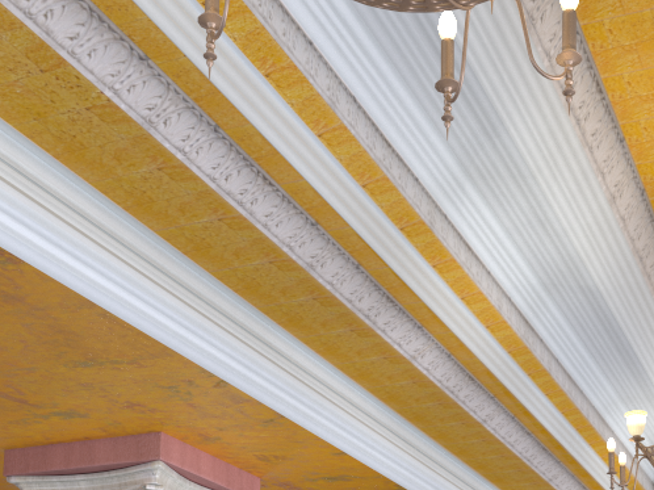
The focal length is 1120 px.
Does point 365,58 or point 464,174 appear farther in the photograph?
point 464,174

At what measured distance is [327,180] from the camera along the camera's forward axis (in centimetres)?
517

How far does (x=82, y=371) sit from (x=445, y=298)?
2072mm

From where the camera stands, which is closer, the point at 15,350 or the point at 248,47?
the point at 248,47

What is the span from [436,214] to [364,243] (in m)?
0.58

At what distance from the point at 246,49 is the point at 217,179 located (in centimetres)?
54

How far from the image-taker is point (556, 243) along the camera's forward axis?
262 inches

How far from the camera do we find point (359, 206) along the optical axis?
543 centimetres

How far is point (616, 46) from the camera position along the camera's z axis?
232 inches

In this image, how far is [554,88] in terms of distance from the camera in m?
5.83

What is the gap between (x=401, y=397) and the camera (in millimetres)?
7157

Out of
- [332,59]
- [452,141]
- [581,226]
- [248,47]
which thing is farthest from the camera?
[581,226]

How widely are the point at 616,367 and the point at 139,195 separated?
15.0ft

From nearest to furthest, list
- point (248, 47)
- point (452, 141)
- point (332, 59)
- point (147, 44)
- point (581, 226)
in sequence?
point (147, 44)
point (248, 47)
point (332, 59)
point (452, 141)
point (581, 226)

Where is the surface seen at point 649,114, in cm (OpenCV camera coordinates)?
(172, -68, 637)

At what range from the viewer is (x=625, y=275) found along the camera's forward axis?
7399 mm

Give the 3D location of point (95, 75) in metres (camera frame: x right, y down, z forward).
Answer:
(-0.78, -0.53, 4.27)

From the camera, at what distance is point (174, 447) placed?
20.2 ft

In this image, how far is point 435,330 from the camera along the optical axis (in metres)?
6.41

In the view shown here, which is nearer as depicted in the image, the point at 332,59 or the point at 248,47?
the point at 248,47

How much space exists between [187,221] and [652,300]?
399 centimetres

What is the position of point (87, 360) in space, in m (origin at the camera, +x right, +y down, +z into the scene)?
(-1.05, 0.50, 5.14)

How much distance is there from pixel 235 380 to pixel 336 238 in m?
0.80
